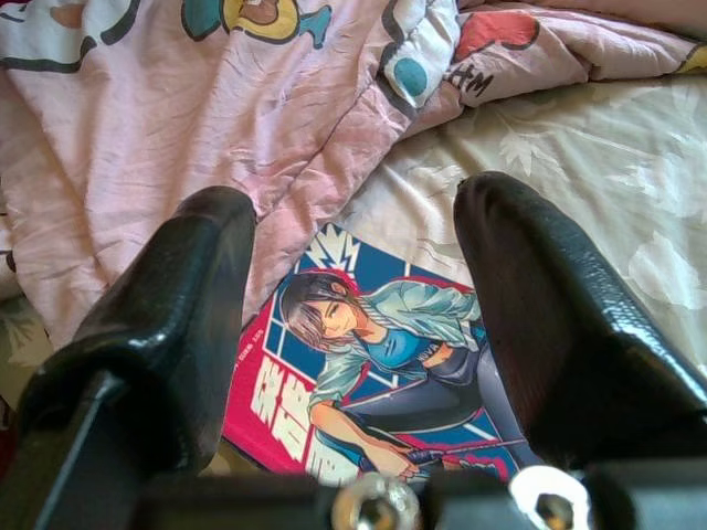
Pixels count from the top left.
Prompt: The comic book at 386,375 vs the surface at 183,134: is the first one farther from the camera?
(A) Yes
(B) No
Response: (B)

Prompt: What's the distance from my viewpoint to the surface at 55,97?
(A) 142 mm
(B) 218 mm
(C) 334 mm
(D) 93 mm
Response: (C)

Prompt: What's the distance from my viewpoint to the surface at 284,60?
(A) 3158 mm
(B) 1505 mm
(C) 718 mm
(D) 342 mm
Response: (D)

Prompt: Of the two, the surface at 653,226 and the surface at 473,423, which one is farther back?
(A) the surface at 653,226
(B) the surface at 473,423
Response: (A)

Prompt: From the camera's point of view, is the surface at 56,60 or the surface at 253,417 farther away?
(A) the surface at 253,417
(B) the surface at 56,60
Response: (B)

